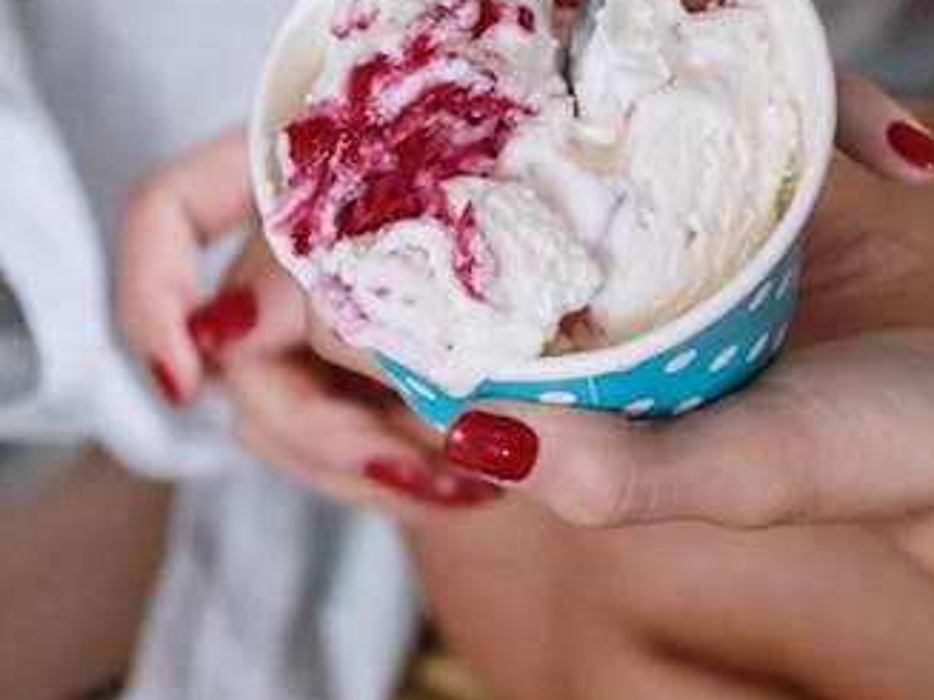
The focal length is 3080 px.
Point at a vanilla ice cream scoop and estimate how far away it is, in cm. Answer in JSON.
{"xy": [521, 167], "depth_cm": 48.3}
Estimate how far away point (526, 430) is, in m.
0.473
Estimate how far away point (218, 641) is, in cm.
73.4
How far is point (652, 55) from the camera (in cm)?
48.8
